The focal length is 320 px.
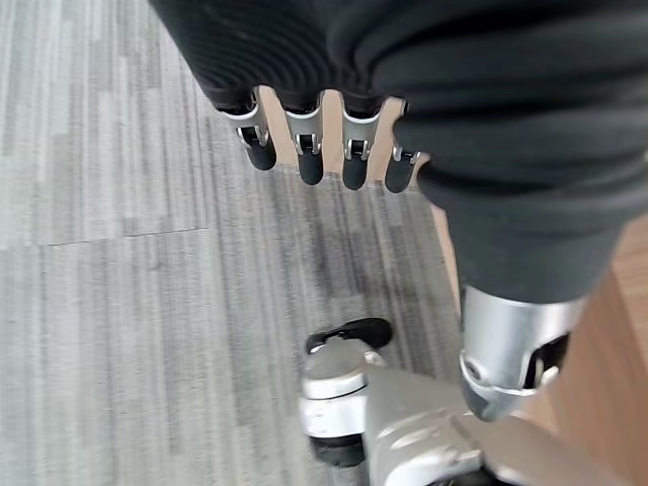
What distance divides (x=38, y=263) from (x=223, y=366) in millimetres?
415

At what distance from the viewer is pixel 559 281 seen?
60 millimetres

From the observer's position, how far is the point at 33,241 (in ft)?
2.061

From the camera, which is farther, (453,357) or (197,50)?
(453,357)

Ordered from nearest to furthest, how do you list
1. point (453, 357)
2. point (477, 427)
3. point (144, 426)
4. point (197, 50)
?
point (197, 50)
point (477, 427)
point (144, 426)
point (453, 357)

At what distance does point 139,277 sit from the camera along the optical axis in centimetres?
63.4

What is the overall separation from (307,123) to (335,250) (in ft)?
1.770

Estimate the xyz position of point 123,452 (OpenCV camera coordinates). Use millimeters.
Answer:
(-376, 342, 571)

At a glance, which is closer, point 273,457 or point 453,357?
point 273,457

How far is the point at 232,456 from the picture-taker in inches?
23.06

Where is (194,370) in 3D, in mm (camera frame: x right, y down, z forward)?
(-263, 208, 611)

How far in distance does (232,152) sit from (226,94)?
66.7cm

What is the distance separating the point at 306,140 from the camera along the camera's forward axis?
16.4 cm

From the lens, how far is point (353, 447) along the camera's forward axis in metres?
0.292

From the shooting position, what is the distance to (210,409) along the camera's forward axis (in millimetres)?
599

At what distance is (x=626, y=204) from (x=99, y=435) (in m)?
0.771

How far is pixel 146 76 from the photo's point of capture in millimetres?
726

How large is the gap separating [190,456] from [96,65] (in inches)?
33.98

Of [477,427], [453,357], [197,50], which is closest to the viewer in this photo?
[197,50]

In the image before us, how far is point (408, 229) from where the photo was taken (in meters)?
0.713

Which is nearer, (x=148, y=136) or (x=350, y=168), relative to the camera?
(x=350, y=168)

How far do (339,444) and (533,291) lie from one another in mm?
282

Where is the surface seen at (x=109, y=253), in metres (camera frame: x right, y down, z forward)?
(-0.446, -0.017, 0.638)
